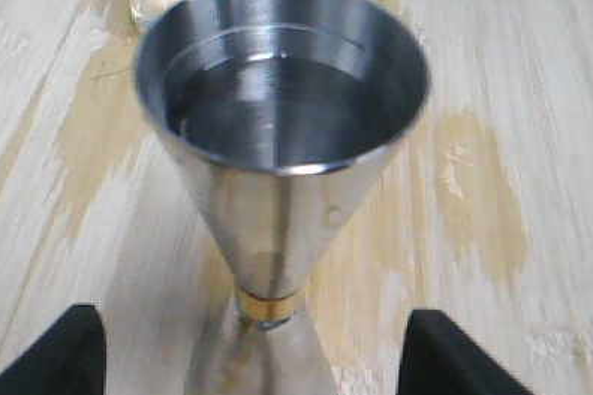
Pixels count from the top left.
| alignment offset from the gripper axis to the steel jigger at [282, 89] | 0.005m right and 0.033m up. |
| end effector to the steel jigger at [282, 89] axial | 0.039m. |
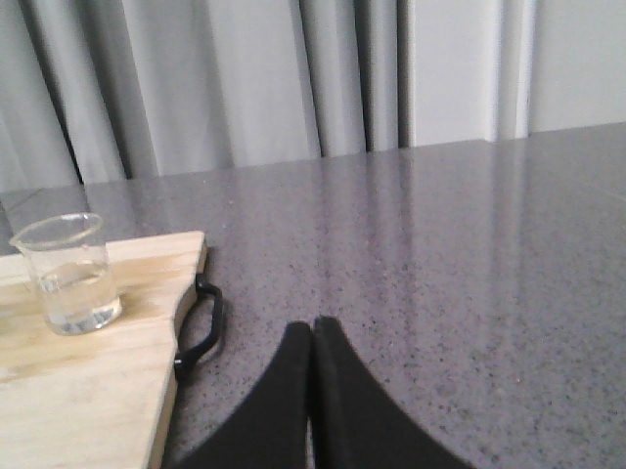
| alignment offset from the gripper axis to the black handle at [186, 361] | 0.071m left and 0.093m down. |
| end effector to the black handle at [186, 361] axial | 0.125m. |
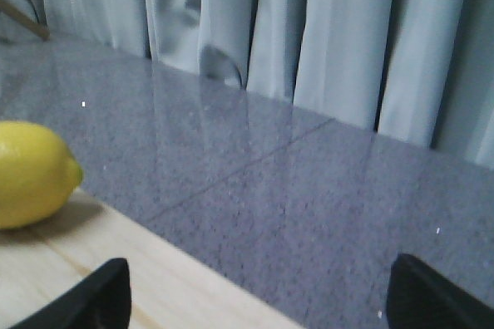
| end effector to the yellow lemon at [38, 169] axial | 0.130m. |
